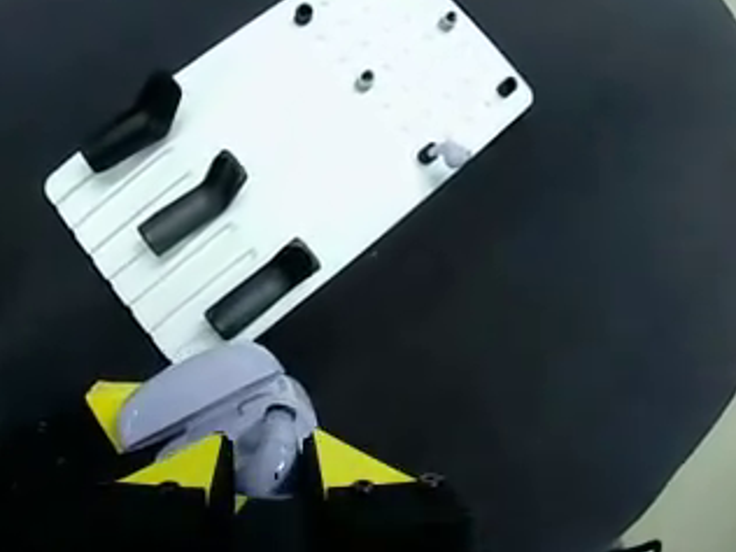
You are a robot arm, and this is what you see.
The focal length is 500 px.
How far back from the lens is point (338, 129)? About 29.1 centimeters.
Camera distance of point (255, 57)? 28.3 centimeters, roughly.
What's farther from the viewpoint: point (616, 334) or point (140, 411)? Point (616, 334), I'd say.
